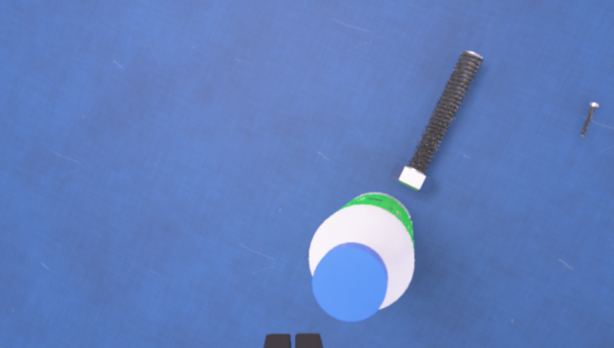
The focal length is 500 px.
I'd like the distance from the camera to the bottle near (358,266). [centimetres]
20.0 centimetres.
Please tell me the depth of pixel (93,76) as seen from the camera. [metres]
0.402 metres.
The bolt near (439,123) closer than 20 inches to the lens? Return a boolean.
True
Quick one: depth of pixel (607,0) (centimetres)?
32.9 centimetres.
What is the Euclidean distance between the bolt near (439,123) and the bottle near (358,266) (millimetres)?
165 millimetres.
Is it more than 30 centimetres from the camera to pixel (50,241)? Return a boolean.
True
